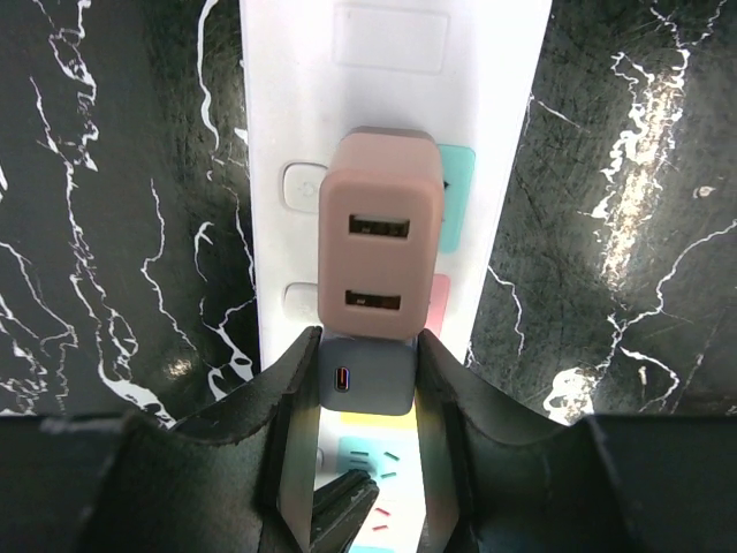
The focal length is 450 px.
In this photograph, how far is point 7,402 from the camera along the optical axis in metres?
0.235

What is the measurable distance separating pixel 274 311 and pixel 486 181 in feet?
0.281

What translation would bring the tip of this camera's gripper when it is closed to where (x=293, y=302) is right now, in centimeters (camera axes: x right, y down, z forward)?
(-2.7, -1.2, 1.0)

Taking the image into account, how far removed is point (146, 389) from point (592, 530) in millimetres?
234

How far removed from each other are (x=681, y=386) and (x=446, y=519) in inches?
7.15

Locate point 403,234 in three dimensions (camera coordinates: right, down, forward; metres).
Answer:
(0.007, -0.011, 0.105)

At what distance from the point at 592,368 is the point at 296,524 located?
163mm

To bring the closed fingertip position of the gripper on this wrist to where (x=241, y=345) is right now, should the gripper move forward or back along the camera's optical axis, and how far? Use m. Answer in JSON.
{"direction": "forward", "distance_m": 0.060}

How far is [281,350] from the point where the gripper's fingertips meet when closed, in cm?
4.1

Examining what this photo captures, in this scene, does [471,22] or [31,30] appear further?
[31,30]

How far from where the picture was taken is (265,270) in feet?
0.507

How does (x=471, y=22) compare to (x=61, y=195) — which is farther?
(x=61, y=195)

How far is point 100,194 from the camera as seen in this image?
0.174 meters

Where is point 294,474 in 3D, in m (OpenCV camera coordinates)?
(-0.016, 0.040, 0.093)

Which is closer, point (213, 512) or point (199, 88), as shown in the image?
point (213, 512)

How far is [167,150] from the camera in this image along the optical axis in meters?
0.164

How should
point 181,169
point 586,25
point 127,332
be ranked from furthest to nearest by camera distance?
point 127,332 → point 181,169 → point 586,25

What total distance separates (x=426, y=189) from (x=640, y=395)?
0.590 feet

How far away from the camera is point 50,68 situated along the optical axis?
0.498 feet

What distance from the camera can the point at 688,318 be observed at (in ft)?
0.629

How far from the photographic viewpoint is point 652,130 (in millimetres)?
154

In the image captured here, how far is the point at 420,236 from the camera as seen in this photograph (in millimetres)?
105

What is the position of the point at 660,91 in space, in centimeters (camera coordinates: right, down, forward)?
(9.5, -6.3, 14.8)

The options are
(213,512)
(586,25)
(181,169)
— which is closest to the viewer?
(213,512)

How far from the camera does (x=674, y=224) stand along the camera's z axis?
6.72 inches

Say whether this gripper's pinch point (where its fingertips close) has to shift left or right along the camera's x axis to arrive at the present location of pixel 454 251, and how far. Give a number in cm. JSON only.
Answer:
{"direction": "right", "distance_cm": 2.8}

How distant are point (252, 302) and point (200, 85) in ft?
0.288
